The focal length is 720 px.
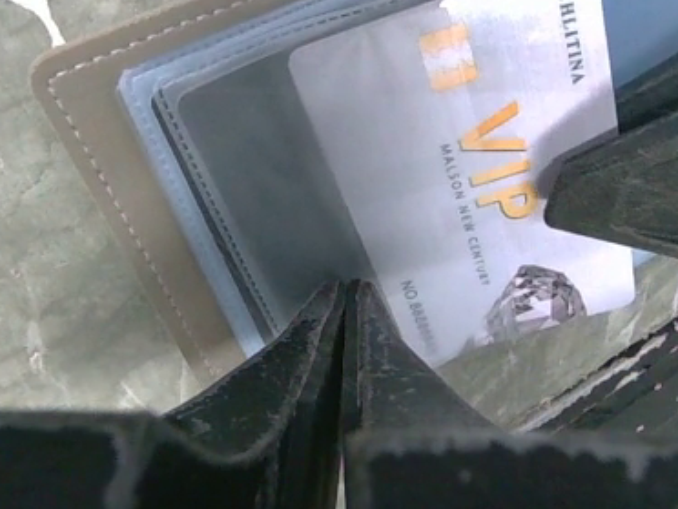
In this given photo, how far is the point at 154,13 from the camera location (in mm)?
122

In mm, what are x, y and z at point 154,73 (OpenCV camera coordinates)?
(-32, -32, 126)

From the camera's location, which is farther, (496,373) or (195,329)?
(496,373)

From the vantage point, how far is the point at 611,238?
13.0 cm

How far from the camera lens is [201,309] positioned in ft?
0.492

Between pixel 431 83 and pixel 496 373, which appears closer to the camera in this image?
pixel 431 83

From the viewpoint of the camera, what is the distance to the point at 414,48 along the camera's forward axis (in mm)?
123

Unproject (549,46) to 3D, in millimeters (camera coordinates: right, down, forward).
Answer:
(37, -37, 122)

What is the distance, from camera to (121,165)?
0.131m

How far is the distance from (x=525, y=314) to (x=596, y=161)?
0.050 metres

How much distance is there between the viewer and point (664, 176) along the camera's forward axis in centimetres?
11.9

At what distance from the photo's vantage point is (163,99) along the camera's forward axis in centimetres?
12.8

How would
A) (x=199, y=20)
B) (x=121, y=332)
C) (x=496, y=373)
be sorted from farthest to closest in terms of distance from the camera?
(x=496, y=373) → (x=121, y=332) → (x=199, y=20)

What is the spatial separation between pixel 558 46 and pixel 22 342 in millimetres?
114

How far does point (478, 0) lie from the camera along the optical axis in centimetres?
11.9

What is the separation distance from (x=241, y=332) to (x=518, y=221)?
6.3 cm

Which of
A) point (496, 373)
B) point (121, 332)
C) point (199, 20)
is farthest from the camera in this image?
point (496, 373)

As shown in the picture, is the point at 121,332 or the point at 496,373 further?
the point at 496,373

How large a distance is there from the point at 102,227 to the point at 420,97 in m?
0.064

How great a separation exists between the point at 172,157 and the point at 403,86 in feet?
0.146

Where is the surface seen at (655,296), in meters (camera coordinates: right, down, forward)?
(0.095, 0.013, 0.209)

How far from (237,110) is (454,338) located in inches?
2.90

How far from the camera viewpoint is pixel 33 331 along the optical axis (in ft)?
0.458
